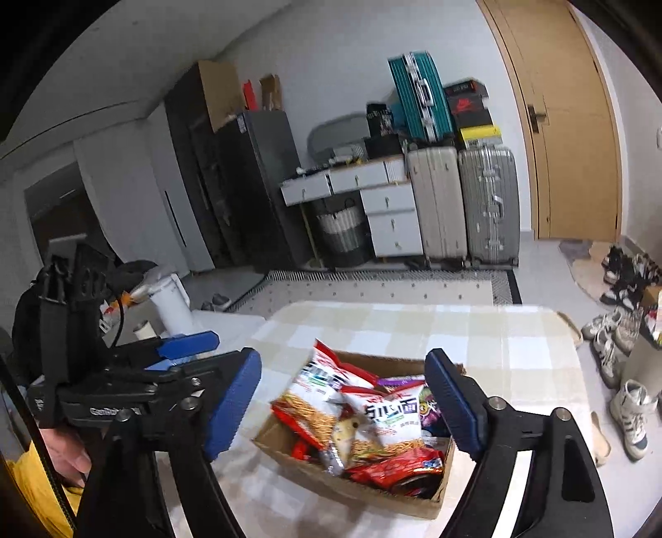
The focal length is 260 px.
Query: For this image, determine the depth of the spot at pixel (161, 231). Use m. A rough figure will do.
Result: Approximately 3.07 m.
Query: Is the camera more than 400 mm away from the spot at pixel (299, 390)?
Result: No.
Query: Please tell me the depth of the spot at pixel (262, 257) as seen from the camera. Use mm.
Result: Approximately 2626 mm.
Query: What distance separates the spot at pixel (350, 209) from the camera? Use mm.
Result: Approximately 1995 mm.
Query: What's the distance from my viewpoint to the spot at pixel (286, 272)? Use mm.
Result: Approximately 2496 mm.
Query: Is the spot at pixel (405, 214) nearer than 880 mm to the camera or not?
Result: No.
